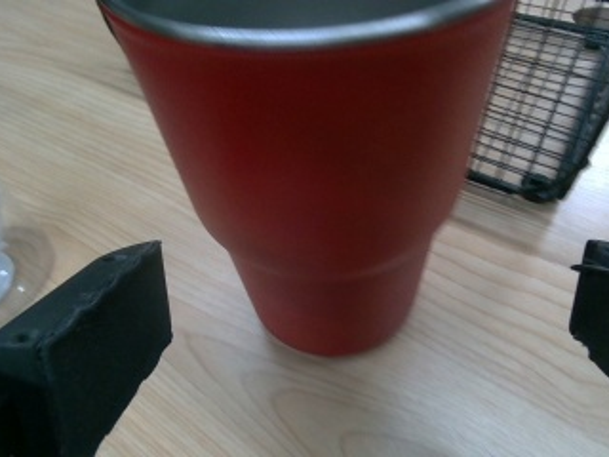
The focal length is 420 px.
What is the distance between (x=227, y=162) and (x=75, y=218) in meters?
0.184

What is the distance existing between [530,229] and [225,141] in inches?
6.74

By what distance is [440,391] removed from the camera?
0.150m

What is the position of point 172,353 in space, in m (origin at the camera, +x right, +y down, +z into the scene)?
(-0.053, 0.051, 0.172)

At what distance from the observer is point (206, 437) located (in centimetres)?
15.0

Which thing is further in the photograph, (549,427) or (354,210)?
(549,427)

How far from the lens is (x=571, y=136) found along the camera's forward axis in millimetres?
227

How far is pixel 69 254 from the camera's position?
214 millimetres

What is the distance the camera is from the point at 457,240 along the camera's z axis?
7.62 inches

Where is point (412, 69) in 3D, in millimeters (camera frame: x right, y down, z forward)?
(17, -25, 63)

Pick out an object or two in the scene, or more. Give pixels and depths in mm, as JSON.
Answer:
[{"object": "red cup", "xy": [307, 172], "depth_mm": 78}]

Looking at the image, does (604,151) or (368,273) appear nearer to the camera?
(368,273)

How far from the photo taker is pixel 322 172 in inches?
3.04

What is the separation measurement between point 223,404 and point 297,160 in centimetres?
11.6

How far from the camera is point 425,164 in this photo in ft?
0.270

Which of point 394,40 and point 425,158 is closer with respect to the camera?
point 394,40

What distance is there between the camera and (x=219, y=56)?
6.2 centimetres

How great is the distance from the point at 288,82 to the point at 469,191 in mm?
175
